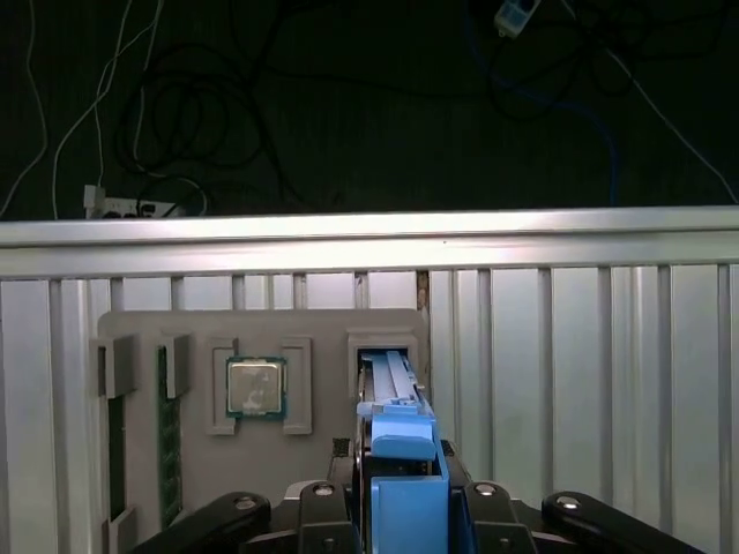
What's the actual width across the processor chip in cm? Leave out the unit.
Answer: 3.5
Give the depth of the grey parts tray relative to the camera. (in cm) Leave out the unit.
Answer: 28.9
